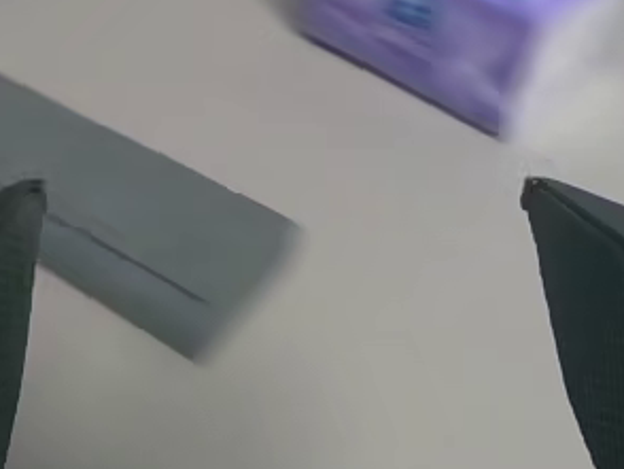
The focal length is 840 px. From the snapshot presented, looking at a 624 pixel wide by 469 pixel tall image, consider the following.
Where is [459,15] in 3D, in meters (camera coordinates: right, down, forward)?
(0.064, -0.096, 0.369)

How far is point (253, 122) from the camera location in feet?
1.25

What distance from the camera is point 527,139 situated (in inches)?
15.62

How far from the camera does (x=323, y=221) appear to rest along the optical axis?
34.1 cm

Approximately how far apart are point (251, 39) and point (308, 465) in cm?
24.1

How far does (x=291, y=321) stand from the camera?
30.3cm

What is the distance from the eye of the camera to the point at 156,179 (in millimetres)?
303

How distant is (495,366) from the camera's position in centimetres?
30.2

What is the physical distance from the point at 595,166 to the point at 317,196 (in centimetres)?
13.0

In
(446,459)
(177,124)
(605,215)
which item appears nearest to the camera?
(605,215)

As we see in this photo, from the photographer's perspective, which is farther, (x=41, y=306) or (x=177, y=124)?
(x=177, y=124)

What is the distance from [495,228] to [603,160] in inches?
3.04

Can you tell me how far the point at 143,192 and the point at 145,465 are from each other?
95mm

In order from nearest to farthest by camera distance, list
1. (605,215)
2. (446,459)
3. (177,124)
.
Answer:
(605,215)
(446,459)
(177,124)

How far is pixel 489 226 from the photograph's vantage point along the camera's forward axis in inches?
13.85

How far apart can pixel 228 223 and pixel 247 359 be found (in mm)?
47

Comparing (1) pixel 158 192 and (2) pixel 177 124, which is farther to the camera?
(2) pixel 177 124

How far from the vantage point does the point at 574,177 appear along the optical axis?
1.249 feet

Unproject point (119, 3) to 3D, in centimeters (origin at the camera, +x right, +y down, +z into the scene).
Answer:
(-10.5, -12.7, 44.3)

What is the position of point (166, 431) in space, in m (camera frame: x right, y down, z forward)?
(-0.046, 0.062, 0.265)

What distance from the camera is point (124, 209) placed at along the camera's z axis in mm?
292

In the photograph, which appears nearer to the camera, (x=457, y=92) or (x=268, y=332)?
(x=268, y=332)

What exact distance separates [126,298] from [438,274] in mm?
120
